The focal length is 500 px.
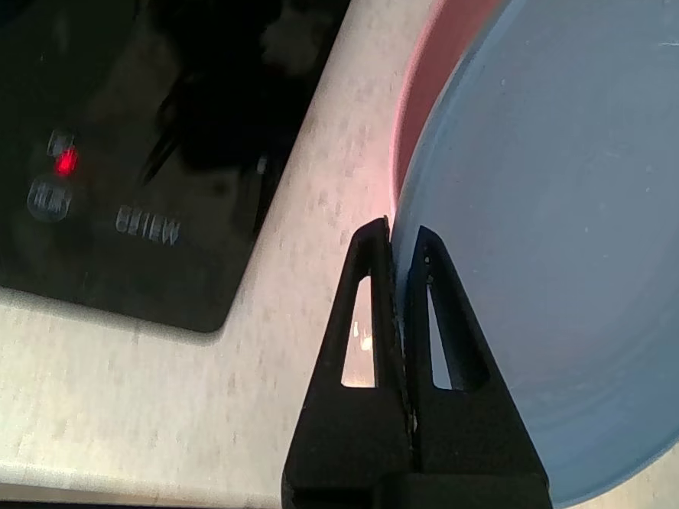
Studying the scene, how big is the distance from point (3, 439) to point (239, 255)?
0.431ft

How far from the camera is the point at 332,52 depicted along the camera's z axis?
0.168 meters

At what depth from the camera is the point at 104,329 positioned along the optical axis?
0.195m

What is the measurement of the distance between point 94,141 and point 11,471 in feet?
0.516

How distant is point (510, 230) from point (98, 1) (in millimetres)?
142

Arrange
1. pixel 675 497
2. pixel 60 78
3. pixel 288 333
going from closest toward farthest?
pixel 60 78, pixel 288 333, pixel 675 497

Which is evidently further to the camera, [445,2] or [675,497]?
[675,497]

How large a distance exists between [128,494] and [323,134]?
196 mm

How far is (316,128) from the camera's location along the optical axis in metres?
0.178

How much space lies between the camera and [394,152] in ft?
0.603

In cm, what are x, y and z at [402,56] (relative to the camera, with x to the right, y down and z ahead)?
(2.2, -6.9, 17.4)

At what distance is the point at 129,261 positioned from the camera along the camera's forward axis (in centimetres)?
18.3

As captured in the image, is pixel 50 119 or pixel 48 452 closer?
pixel 50 119

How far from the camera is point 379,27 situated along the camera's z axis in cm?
16.8

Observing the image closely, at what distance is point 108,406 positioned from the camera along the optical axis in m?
0.212

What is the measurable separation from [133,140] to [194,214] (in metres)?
0.032

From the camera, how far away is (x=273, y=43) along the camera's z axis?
16.2cm

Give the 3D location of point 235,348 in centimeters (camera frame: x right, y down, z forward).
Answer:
(-4.5, 4.0, 21.3)

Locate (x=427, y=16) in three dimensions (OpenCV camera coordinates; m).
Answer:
(0.030, -0.081, 0.170)

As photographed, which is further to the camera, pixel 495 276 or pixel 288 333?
pixel 288 333

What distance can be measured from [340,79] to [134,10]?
0.222ft

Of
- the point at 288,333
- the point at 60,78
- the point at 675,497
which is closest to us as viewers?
the point at 60,78

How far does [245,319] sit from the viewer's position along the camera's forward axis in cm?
20.7
